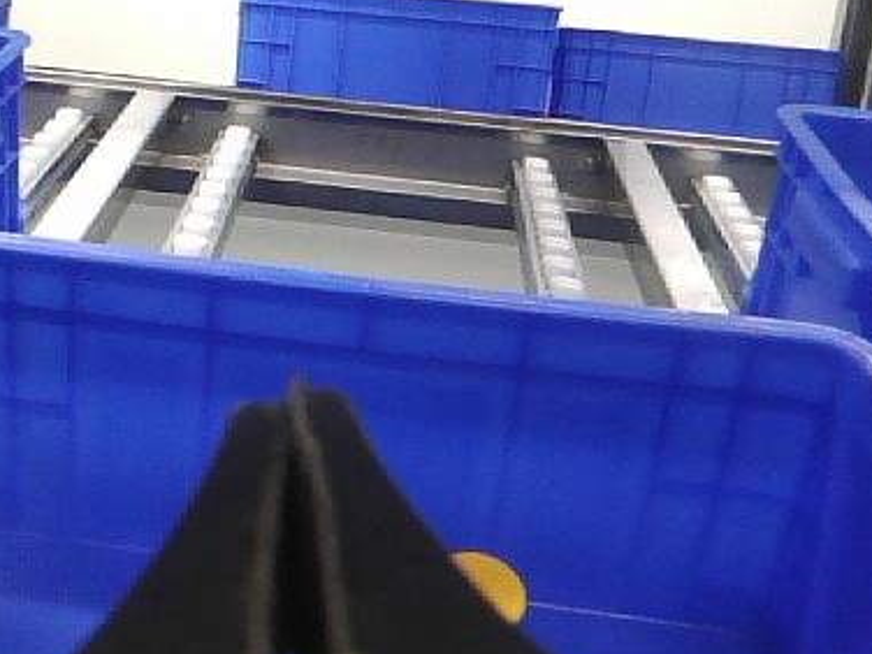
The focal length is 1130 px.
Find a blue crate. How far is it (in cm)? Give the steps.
Pixel: (478, 56)
Edges: (240, 35), (549, 62)
Size in pixels = √((549 - 240)² + (62 - 35)²) = 310 px
Real size ≈ 39.8 cm
Distance = focal length · real size / size in pixels = 1130 · 39.8 / 310 = 145.1 cm
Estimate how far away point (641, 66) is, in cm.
168.4
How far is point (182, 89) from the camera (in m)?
1.174
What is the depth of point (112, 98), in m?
1.152
